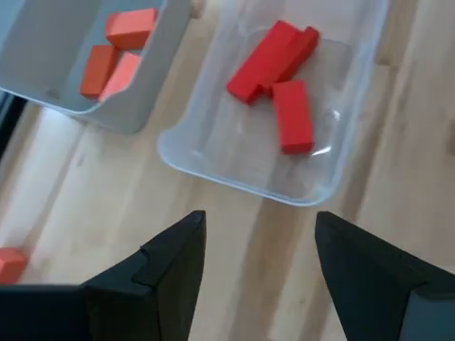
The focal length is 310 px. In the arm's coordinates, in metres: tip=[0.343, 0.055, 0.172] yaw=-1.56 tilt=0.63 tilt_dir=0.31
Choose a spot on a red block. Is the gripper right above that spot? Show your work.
Red block: at (291, 103)
Spot straight below the gripper: (292, 241)
Gap right in the image ≈ 0.006 m
Gap up in the image ≈ 0.121 m
Image right, in the arm's axes = (cos(yaw), sin(yaw)) = (cos(-1.56), sin(-1.56)) = (0.011, -1.000)
Image up, in the arm's axes = (-sin(yaw), cos(yaw)) = (1.000, 0.011)
Move = gap right * image right + gap up * image up = 0.006 * (0.011, -1.000) + 0.121 * (1.000, 0.011) = (0.121, -0.005) m
New position = tip + move = (0.343, 0.055) + (0.121, -0.005) = (0.464, 0.050) m
Length of the move = sqrt(0.121^2 + (-0.005)^2) = 0.121 m
Lined up (within 0.02 m)? 0.121 >= 0.02, so no
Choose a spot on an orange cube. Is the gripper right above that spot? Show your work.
Orange cube: at (3, 261)
Spot straight below the gripper: (292, 241)
Gap right in the image ≈ -0.291 m
Gap up in the image ≈ -0.019 m
Image right, in the arm's axes = (cos(yaw), sin(yaw)) = (cos(-1.56), sin(-1.56)) = (0.011, -1.000)
Image up, in the arm's axes = (-sin(yaw), cos(yaw)) = (1.000, 0.011)
Move = gap right * image right + gap up * image up = -0.291 * (0.011, -1.000) + (-0.019) * (1.000, 0.011) = (-0.022, 0.291) m
New position = tip + move = (0.343, 0.055) + (-0.022, 0.291) = (0.321, 0.346) m
Length of the move = sqrt((-0.022)^2 + 0.291^2) = 0.292 m
Lined up (within 0.02 m)? 0.292 >= 0.02, so no
